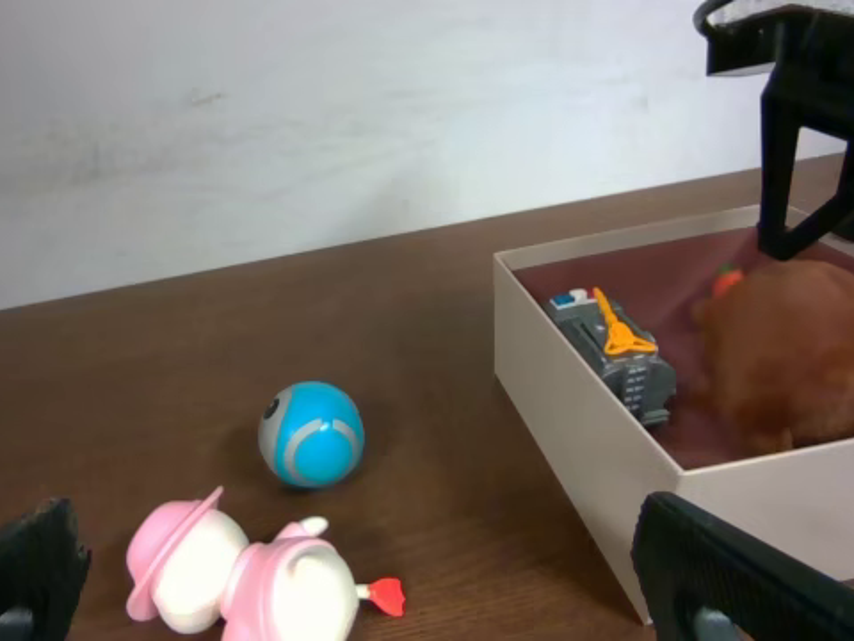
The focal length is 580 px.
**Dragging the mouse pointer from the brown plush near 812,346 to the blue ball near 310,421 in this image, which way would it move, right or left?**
Left

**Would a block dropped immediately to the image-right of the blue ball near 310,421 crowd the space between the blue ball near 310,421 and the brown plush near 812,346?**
Yes

